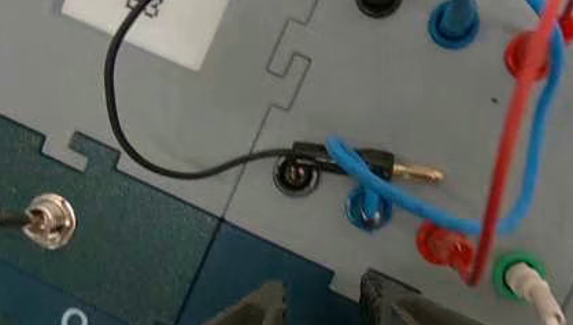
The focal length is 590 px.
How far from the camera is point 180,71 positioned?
0.18 m

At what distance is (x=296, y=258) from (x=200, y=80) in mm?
61

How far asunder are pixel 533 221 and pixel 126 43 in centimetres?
13.2

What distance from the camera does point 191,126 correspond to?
179 millimetres

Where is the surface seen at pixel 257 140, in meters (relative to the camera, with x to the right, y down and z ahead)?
(-0.009, -0.006, 0.176)

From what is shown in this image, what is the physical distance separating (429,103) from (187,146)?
73mm

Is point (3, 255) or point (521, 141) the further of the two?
point (3, 255)

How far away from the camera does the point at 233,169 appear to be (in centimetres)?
17.6

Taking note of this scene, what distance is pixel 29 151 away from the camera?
185 mm

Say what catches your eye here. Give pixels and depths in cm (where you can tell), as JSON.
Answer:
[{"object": "blue wire", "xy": [532, 148]}, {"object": "open blue socket", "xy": [368, 211], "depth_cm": 16.7}, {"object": "black wire", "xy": [117, 125]}]

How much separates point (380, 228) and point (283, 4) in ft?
0.24

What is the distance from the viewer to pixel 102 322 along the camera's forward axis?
180mm

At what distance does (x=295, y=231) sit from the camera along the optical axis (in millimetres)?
173

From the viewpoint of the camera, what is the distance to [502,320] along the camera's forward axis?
16.5cm

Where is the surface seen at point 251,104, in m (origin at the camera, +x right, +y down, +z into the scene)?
(-0.010, -0.017, 0.176)

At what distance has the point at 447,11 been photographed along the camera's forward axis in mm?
156

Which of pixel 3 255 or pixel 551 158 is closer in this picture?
pixel 551 158
